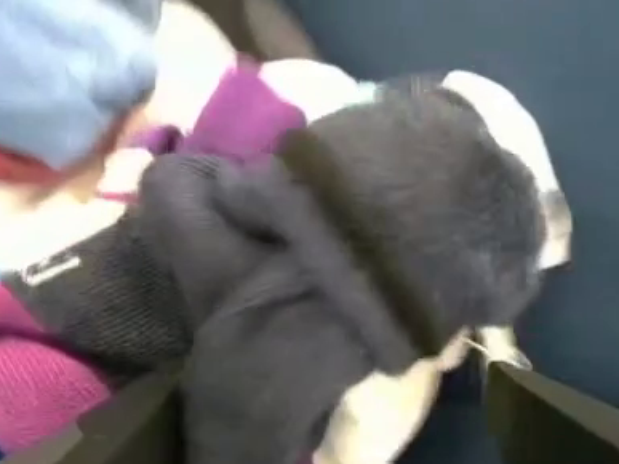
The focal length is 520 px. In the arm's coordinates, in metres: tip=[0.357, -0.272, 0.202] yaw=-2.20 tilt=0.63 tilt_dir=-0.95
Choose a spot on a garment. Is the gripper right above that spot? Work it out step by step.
Garment: at (322, 256)
Where the gripper would land: (349, 380)
Gap right in the image ≈ -0.015 m
Gap up in the image ≈ 0.015 m
Image right, in the arm's axes = (cos(yaw), sin(yaw)) = (cos(-2.20), sin(-2.20)) = (-0.589, -0.808)
Image up, in the arm's axes = (-sin(yaw), cos(yaw)) = (0.808, -0.589)
Move = gap right × image right + gap up × image up = -0.015 × (-0.589, -0.808) + 0.015 × (0.808, -0.589) = (0.021, 0.003) m
Goal = tip + move = (0.357, -0.272) + (0.021, 0.003) = (0.378, -0.269) m
Distance to move = √(0.021² + 0.003²) = 0.021 m
Lined up (within 0.02 m)? 0.021 ≥ 0.02, so no
